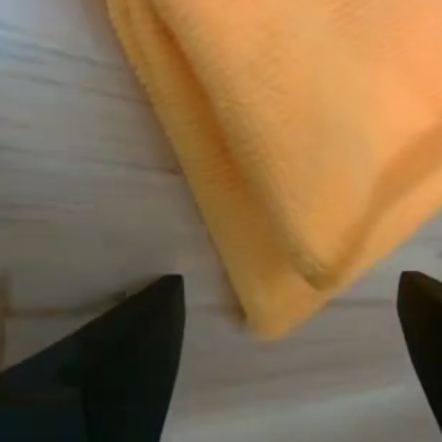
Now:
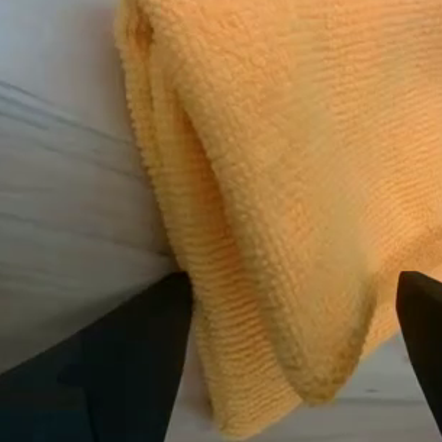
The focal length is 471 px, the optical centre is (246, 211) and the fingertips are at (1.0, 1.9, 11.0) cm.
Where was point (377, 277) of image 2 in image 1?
[387, 171]
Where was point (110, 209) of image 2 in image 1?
[116, 133]
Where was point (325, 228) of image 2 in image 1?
[324, 123]
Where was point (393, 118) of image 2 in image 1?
[389, 3]
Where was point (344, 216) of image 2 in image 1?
[343, 109]
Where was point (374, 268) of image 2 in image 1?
[383, 162]
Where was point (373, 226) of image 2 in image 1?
[378, 119]
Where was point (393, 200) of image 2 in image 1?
[399, 90]
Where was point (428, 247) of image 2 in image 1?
out of view
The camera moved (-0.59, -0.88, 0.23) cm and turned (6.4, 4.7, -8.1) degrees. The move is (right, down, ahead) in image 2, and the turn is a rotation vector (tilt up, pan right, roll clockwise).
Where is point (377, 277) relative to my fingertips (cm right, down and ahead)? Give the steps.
Same point in image 1: (387, 171)
Lens distortion: small
Corrected for the turn = (387, 171) rotated by (-6.4, -4.7, 8.1) degrees = (346, 241)
Parallax in y = 241 - 277 = -36 px
Pixels from centre = 241 - 211 = 30 px
Depth = (focal length * move down - pixels from centre * move ahead) / parallax = (471 * (-0.88) - 30 * 0.23) / (-36) = (-414.48 - 6.9) / (-36) = -421.38 / (-36) = 11.7 cm
Right of the camera = (x - centre x) * depth / focal length = (377 - 246) * 11.7 / 471 = 3.3 cm
Down from the camera = (y - centre y) * depth / focal length = (277 - 211) * 11.7 / 471 = 1.6 cm
From the fingertips = (right, down, depth) - fingertips = (3.3, 1.6, 11.7) - (1.0, 1.9, 11.0) = (2.3, -0.3, 0.7) cm
Would closing now pinch that exact spot? maybe
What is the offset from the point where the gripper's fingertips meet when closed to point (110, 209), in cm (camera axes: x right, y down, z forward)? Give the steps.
Same point in image 1: (116, 133)
Lens distortion: small
Corrected for the turn = (116, 133) rotated by (-6.4, -4.7, 8.1) degrees = (85, 164)
Parallax in y = 164 - 209 = -45 px
Pixels from centre = 164 - 211 = -47 px
Depth = (focal length * move down - pixels from centre * move ahead) / parallax = (471 * (-0.88) - (-47) * 0.23) / (-45) = (-414.48 - (-10.81)) / (-45) = -403.67 / (-45) = 9.0 cm
Right of the camera = (x - centre x) * depth / focal length = (110 - 246) * 9.0 / 471 = -2.6 cm
Down from the camera = (y - centre y) * depth / focal length = (209 - 211) * 9.0 / 471 = 0.0 cm
From the fingertips = (right, down, depth) - fingertips = (-2.6, 0.0, 9.0) - (1.0, 1.9, 11.0) = (-3.6, -1.9, -2.0) cm
Would closing now pinch that exact spot? no
